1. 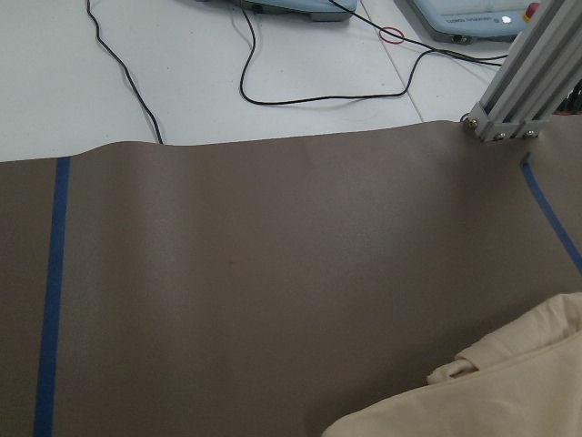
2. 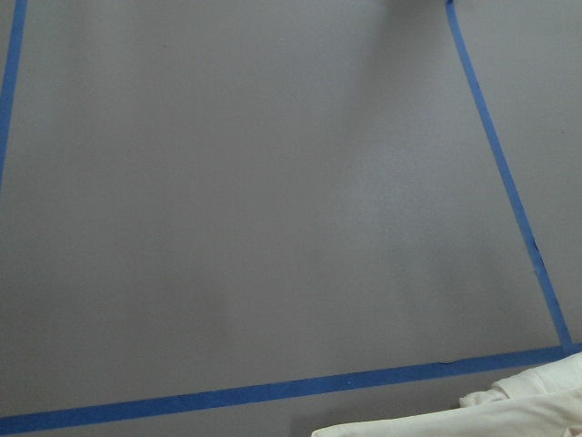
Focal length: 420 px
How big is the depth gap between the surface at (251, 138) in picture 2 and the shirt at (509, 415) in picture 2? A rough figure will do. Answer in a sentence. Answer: I'd say 0.07 m.
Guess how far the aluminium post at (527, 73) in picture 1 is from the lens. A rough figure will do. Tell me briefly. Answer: Estimated at 0.34 m.
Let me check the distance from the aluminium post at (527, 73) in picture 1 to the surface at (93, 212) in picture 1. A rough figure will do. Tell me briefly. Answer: roughly 0.36 m
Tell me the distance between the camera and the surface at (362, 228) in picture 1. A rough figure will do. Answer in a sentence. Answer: The surface at (362, 228) in picture 1 sits about 0.34 m away.
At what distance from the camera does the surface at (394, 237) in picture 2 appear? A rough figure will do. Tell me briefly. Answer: Around 0.32 m.
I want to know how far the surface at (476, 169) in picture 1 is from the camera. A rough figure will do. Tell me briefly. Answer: Estimated at 0.38 m.
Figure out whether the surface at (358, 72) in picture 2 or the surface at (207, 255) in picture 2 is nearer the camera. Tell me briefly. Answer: Should be the surface at (207, 255) in picture 2.
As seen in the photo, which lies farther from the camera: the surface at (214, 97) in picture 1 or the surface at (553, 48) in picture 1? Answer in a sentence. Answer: The surface at (214, 97) in picture 1 is further away.
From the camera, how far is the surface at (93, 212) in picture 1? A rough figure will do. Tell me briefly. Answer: Approximately 0.32 m.
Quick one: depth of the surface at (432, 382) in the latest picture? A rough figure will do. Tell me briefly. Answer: About 0.29 m from the camera.
